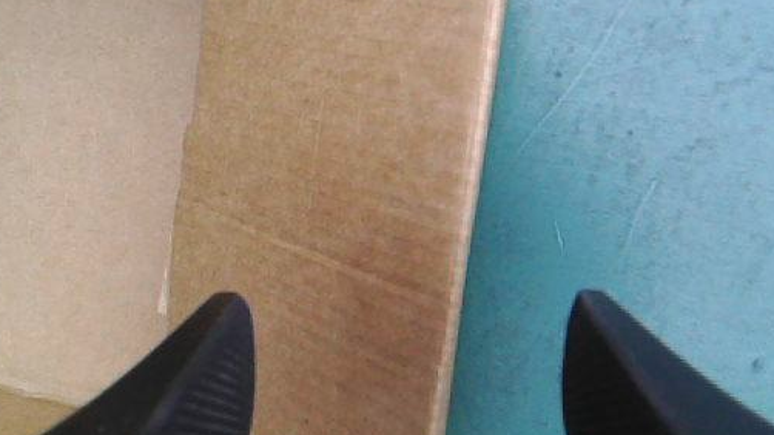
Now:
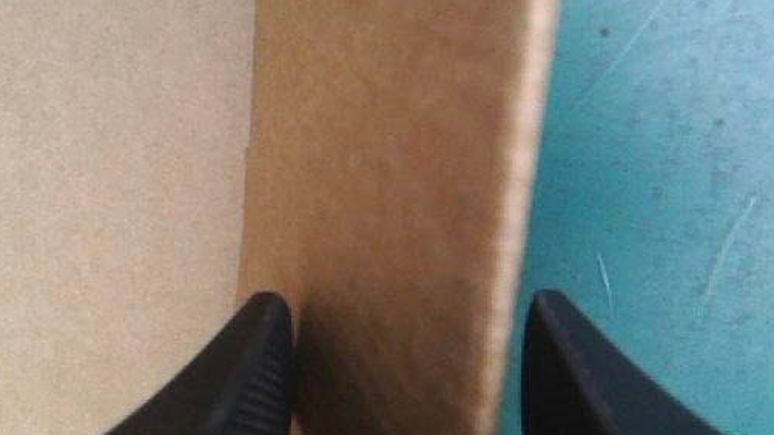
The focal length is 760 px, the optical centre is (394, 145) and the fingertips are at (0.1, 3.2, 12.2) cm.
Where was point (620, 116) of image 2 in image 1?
[569, 128]
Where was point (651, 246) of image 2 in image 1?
[589, 215]
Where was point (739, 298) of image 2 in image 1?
[647, 250]
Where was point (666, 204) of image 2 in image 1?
[599, 186]
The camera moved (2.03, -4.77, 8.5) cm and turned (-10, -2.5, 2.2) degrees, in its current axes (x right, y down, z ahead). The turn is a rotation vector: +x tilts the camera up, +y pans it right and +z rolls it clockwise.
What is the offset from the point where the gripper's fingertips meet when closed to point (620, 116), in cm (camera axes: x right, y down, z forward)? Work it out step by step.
Same point in image 1: (569, 128)
Lens distortion: small
Without the rotation = (569, 128) rotated by (10, 2.5, -2.2) degrees = (605, -15)
Disparity in y = -15 - 116 = -131 px
Pixels from centre = -15 - 145 = -160 px
Depth = (focal length * move down - pixels from centre * move ahead) / disparity = (760 * (-4.77) - (-160) * 8.5) / (-131) = (-3625.2 - (-1360)) / (-131) = -2265.2 / (-131) = 17.3 cm
Right of the camera = (x - centre x) * depth / focal length = (620 - 394) * 17.3 / 760 = 5.1 cm
Down from the camera = (y - centre y) * depth / focal length = (116 - 145) * 17.3 / 760 = -0.7 cm
Offset = (right, down, depth) - fingertips = (5.1, -0.7, 17.3) - (0.1, 3.2, 12.2) = (5.0, -3.9, 5.1) cm
Between the fingers? no
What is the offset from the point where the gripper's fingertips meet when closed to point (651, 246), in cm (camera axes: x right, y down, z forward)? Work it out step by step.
Same point in image 1: (589, 215)
Lens distortion: small
Without the rotation = (589, 215) rotated by (10, 2.5, -2.2) degrees = (625, 74)
Disparity in y = 74 - 246 = -172 px
Pixels from centre = 74 - 145 = -71 px
Depth = (focal length * move down - pixels from centre * move ahead) / disparity = (760 * (-4.77) - (-71) * 8.5) / (-172) = (-3625.2 - (-603.5)) / (-172) = -3021.7 / (-172) = 17.6 cm
Right of the camera = (x - centre x) * depth / focal length = (651 - 394) * 17.6 / 760 = 6.0 cm
Down from the camera = (y - centre y) * depth / focal length = (246 - 145) * 17.6 / 760 = 2.3 cm
Offset = (right, down, depth) - fingertips = (6.0, 2.3, 17.6) - (0.1, 3.2, 12.2) = (5.9, -0.9, 5.4) cm
Between the fingers? no
